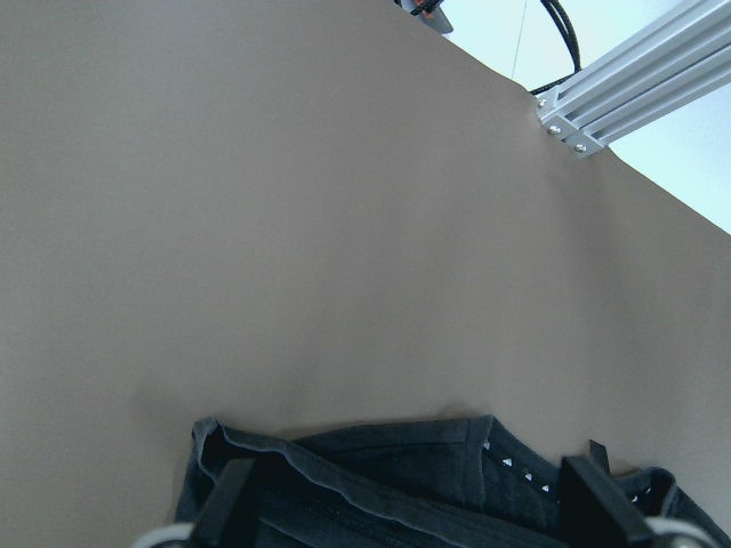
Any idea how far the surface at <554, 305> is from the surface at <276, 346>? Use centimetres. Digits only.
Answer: 24.0
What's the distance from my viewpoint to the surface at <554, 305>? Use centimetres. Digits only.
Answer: 43.6
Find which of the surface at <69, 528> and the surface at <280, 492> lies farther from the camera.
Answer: surface at <280, 492>
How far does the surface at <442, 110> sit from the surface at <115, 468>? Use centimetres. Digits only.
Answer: 33.4
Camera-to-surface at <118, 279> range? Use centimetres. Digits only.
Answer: 28.1
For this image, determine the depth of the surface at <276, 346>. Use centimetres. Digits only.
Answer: 31.6
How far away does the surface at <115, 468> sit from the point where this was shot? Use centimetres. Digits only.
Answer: 27.3
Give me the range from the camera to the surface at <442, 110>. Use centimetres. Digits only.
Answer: 42.2
